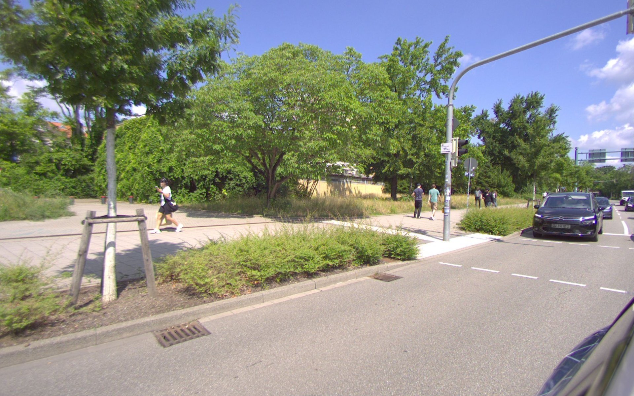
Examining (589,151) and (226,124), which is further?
(589,151)

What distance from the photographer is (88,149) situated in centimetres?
3009

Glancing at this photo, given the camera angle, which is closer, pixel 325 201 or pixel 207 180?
pixel 325 201

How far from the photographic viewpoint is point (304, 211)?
16.2 meters

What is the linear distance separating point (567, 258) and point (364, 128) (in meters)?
7.59

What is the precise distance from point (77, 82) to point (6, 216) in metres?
10.9

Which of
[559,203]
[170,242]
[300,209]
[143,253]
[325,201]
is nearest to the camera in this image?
[143,253]

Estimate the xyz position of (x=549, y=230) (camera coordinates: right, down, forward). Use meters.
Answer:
(8.12, 1.18, 11.24)

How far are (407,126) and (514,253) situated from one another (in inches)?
718

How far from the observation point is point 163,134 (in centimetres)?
1579

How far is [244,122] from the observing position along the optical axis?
39.9 feet

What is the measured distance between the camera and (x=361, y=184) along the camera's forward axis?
42.0 metres

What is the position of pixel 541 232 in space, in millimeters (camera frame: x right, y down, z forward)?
(8191, 1306, 11743)

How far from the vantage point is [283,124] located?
13.1m

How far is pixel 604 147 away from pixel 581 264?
49861 millimetres

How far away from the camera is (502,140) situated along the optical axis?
207 ft

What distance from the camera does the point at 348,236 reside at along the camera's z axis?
7117 millimetres

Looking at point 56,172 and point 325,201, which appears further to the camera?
point 56,172

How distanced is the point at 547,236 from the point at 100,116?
1362cm

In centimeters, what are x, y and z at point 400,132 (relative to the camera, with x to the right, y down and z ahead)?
(722, -491, 2692)

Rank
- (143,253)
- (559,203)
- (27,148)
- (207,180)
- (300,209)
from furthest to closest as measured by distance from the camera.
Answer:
1. (27,148)
2. (207,180)
3. (300,209)
4. (559,203)
5. (143,253)

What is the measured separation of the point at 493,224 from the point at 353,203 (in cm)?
740

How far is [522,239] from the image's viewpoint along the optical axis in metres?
11.1
